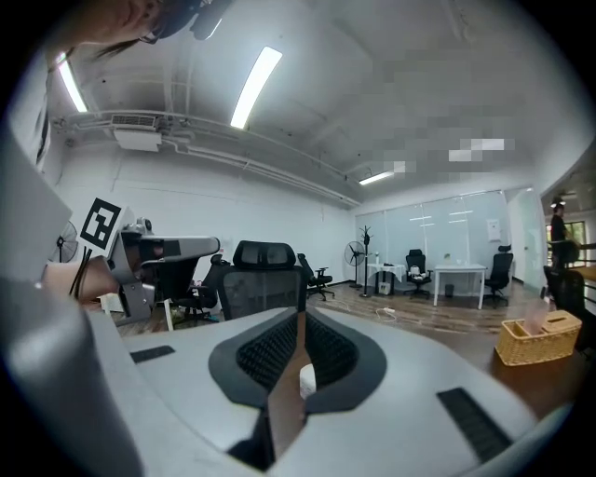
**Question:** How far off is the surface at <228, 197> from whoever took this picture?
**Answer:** About 102.4 in.

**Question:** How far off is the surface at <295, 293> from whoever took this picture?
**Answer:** About 30.6 in.

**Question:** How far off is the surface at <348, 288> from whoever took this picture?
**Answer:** About 149.4 in.

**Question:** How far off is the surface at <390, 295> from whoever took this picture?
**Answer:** About 114.3 in.

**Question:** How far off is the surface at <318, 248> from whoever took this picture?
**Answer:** About 152.1 in.

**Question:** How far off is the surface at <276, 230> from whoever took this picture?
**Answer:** About 124.7 in.

